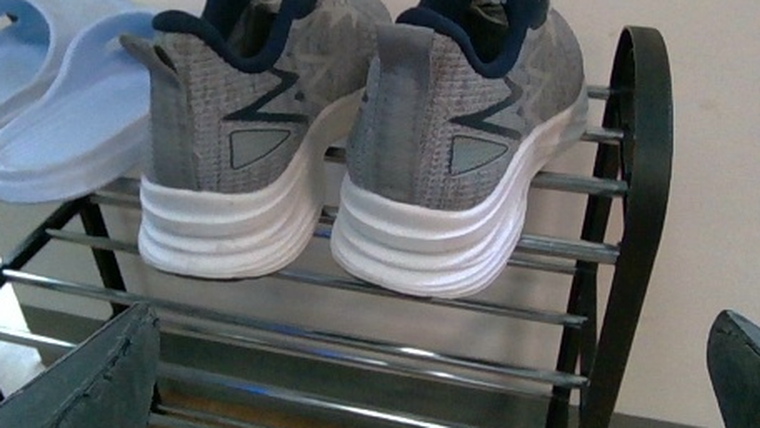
**Euclidean distance, fingertips → the shoe rack at (x=630, y=272), in centimeters? Roughly is fine.**
22

**How far apart are the jaw tips and the pale blue slides at (x=15, y=95), in centimeters? Roughly is fine.**
39

**How far ahead, along the approach direction, is the grey sneakers at (x=365, y=139) from the gripper fingers, in centimeters? Roughly is fine.**
19

**which way to nudge the arm for the grey sneakers at (x=365, y=139), left or right**
left

